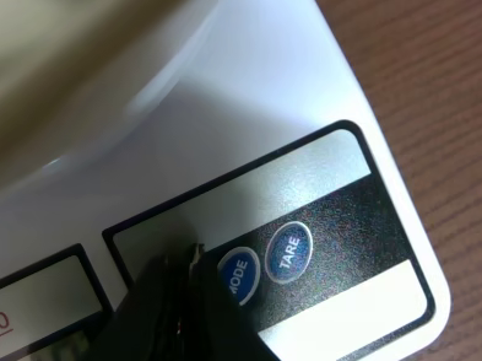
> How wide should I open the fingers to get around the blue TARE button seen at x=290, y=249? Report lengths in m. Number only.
0.011
